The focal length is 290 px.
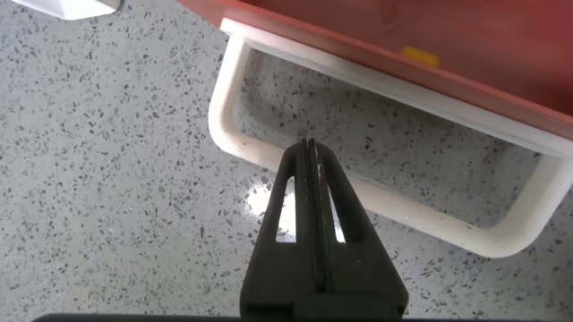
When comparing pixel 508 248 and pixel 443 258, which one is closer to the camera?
pixel 508 248

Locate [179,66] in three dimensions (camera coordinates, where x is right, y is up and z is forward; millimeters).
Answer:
(-63, 59, 174)

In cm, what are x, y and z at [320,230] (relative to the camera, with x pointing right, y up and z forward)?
(1.0, -1.8, 8.1)

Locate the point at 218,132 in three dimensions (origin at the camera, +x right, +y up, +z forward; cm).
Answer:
(-3.4, 1.6, 15.1)

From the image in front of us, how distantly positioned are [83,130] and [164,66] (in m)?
0.072

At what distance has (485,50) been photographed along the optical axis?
13.6 centimetres

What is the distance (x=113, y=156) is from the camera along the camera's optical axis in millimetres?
192

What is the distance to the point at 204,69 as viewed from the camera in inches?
6.78

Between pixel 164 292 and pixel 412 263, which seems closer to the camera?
pixel 412 263

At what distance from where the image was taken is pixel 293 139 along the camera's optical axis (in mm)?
171

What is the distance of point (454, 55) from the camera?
0.139 meters

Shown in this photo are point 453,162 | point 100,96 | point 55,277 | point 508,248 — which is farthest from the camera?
point 55,277

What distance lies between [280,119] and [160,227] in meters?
0.109

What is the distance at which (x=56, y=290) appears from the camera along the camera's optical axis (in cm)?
21.9

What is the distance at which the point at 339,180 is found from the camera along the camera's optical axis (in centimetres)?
10.1

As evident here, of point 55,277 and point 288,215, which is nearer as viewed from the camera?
point 288,215

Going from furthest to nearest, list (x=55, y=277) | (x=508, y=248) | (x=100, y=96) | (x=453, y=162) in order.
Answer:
(x=55, y=277) → (x=100, y=96) → (x=453, y=162) → (x=508, y=248)

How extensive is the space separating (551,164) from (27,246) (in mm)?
334

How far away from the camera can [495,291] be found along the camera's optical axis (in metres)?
0.167

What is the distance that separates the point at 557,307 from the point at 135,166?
0.870ft

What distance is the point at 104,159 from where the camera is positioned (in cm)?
19.3

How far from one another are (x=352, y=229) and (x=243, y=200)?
107mm

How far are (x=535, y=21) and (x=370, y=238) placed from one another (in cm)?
13.7
